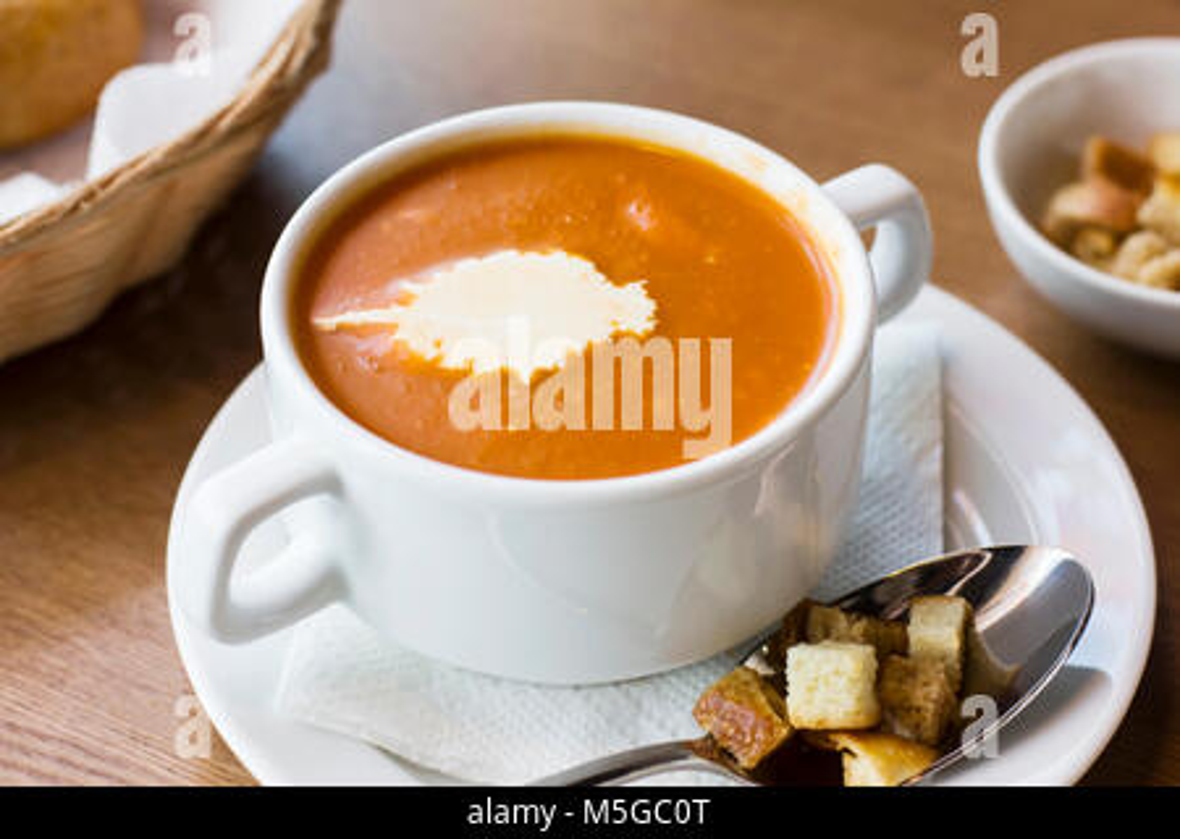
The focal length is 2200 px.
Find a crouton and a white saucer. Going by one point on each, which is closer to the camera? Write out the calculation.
Crouton: pixel (882, 759), depth: about 35.5 cm
White saucer: pixel (987, 502), depth: about 41.3 cm
Compare the depths: 35.5 < 41.3
Answer: crouton
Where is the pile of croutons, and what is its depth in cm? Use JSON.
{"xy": [850, 690], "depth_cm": 35.6}
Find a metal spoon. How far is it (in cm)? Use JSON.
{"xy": [997, 667], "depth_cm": 37.5}
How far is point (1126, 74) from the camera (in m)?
0.499
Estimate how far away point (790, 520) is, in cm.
36.7
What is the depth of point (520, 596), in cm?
35.6
